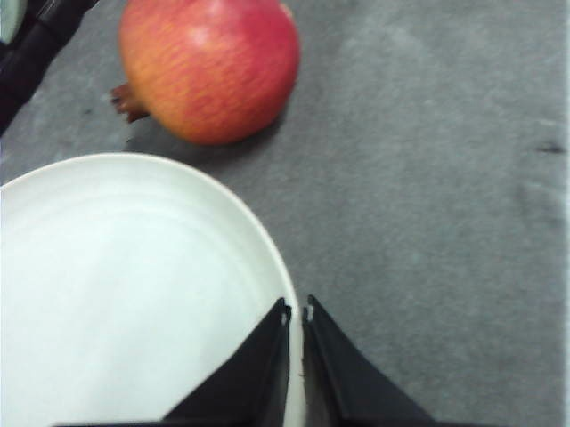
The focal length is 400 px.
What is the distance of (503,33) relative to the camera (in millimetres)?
211

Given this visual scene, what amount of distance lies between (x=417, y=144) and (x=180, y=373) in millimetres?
146

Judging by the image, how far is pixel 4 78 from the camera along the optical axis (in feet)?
0.833

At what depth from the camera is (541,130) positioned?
183 mm

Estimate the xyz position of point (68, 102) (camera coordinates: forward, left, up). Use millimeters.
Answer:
(260, 146, 71)

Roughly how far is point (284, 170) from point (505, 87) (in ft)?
0.374

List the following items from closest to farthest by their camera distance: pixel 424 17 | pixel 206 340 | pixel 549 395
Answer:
pixel 549 395
pixel 206 340
pixel 424 17

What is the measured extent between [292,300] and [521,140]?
13.1 cm

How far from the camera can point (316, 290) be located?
0.172 m

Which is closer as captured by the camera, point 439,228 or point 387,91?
point 439,228

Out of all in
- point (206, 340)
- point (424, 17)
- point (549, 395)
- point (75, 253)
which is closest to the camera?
point (549, 395)

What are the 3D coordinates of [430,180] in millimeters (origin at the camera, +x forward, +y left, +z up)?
(184, -61, 15)

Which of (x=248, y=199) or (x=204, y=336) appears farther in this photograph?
(x=248, y=199)

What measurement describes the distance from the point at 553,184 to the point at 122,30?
7.59 inches

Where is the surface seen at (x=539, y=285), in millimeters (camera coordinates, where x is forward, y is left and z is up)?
(155, -92, -27)

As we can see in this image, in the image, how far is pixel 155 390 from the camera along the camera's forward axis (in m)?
0.165

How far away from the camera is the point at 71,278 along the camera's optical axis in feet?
0.635

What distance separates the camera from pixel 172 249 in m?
0.185

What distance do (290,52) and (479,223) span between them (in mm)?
110

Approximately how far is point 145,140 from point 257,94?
90mm

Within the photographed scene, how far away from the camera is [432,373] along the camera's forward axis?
0.149m

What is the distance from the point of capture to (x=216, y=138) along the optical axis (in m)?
0.189

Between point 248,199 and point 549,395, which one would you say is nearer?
point 549,395
